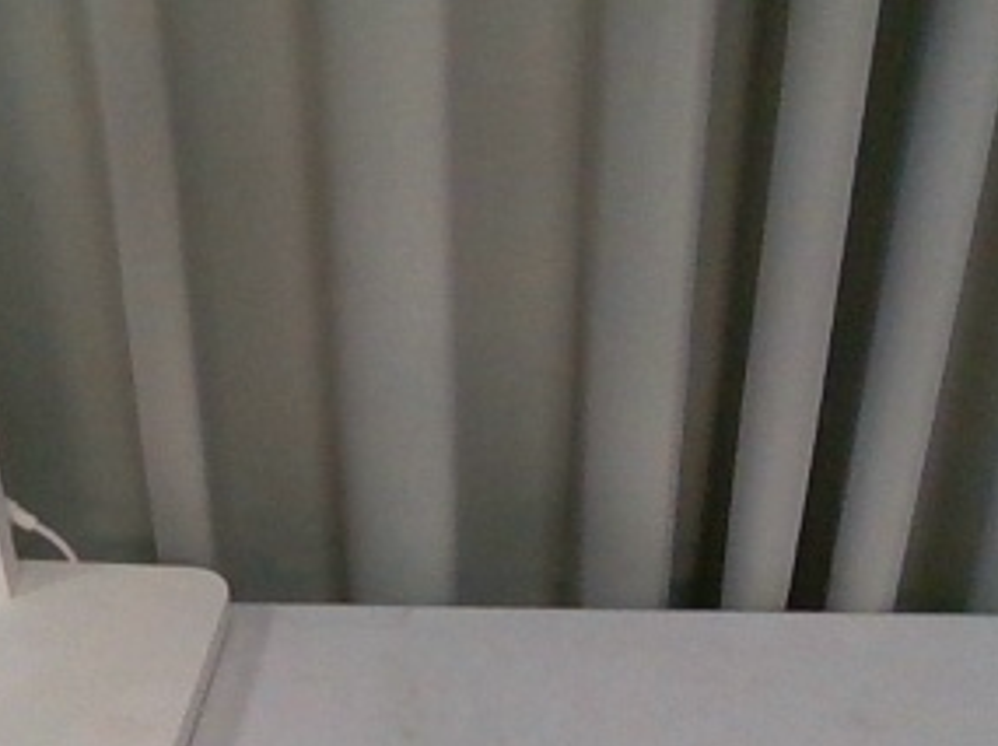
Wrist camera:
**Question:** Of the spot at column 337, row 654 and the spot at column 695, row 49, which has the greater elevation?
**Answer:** the spot at column 695, row 49

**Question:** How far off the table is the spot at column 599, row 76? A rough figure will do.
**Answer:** 9 inches

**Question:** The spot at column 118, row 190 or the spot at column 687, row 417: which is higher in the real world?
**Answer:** the spot at column 118, row 190

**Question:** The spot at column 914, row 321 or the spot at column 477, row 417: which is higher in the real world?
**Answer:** the spot at column 914, row 321

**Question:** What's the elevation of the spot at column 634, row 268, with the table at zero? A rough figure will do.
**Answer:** 6 inches

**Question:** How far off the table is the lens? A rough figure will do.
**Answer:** 13 inches

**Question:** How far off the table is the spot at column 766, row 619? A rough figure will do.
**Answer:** 0 inches

